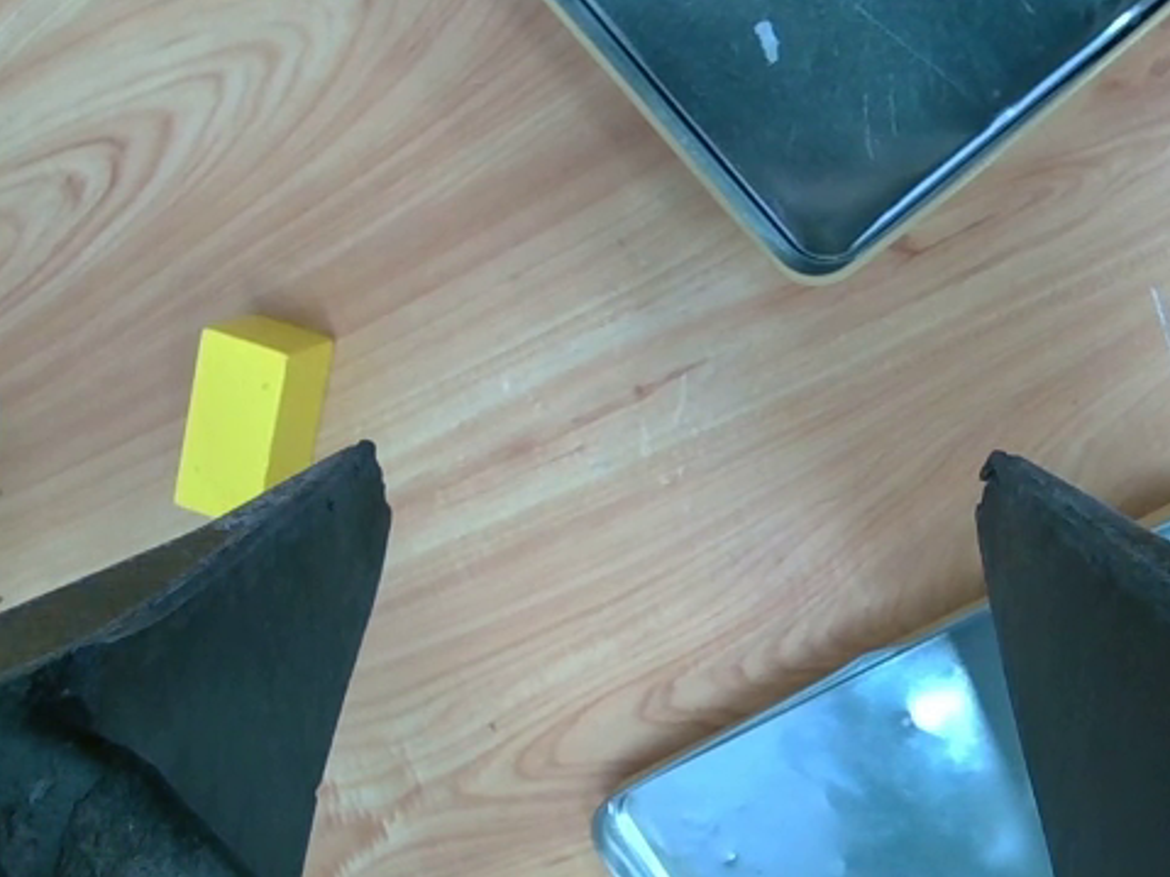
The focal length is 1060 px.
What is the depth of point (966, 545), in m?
0.27
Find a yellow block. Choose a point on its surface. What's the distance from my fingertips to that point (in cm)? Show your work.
Where the fingertips would meet: pixel (680, 473), depth ≈ 14.9 cm
Yellow block: pixel (257, 394), depth ≈ 26.9 cm
Ahead = object depth - fingertip depth = 26.9 - 14.9 = 12.0 cm
Right of the fingertips ≈ -10.9 cm
Down from the fingertips ≈ -0.6 cm
Total distance = sqrt(ahead^2 + right^2 + down^2) = sqrt(12.0^2 + (-10.9)^2 + (-0.6)^2) = 16.2 cm
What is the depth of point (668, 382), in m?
0.28
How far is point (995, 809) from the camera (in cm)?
27.8
